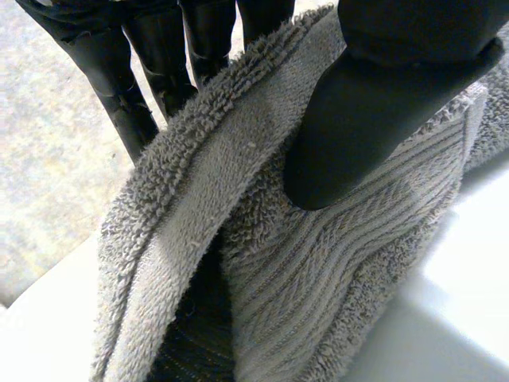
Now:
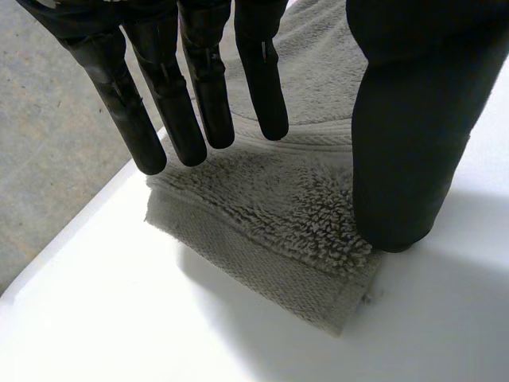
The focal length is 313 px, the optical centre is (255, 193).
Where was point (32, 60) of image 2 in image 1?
[61, 111]
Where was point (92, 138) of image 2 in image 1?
[104, 179]
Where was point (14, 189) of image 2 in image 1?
[33, 218]
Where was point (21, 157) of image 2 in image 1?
[42, 191]
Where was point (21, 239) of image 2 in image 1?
[33, 260]
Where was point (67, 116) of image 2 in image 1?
[84, 159]
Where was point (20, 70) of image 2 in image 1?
[50, 119]
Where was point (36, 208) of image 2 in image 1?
[48, 235]
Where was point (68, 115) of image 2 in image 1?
[86, 158]
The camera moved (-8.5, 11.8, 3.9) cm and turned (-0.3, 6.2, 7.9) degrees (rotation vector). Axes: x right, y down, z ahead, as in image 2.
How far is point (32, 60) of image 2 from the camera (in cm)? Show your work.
Same point in image 1: (61, 111)
Lens distortion: small
With the camera's turn undone = (61, 111) rotated by (0.3, -6.2, -7.9) degrees = (0, 135)
Shift in y = 135 - 60 = 75 px
Pixels from centre = 135 - 193 = -58 px
Depth = (focal length × move down - pixels from centre × move ahead) / shift = (313 × 11.8 - (-58) × 3.9) / 75 = (3693.4 - (-226.2)) / 75 = 3919.6 / 75 = 52.3 cm
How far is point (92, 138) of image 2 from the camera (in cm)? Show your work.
Same point in image 1: (104, 179)
Lens distortion: small
With the camera's turn undone = (104, 179) rotated by (0.3, -6.2, -7.9) degrees = (59, 201)
Shift in y = 201 - 138 = 63 px
Pixels from centre = 201 - 193 = 8 px
Depth = (focal length × move down - pixels from centre × move ahead) / shift = (313 × 11.8 - 8 × 3.9) / 63 = (3693.4 - 31.2) / 63 = 3662.2 / 63 = 58.1 cm
